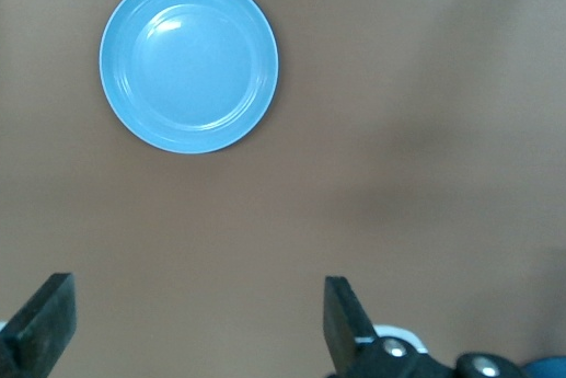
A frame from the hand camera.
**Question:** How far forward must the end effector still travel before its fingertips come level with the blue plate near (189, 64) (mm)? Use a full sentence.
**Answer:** To be level with the blue plate, the gripper must still advance 336 mm.

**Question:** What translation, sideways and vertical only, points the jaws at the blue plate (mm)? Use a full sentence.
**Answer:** Pointing the fingers straight at the blue plate calls for a shift of 34 mm left and 99 mm up.

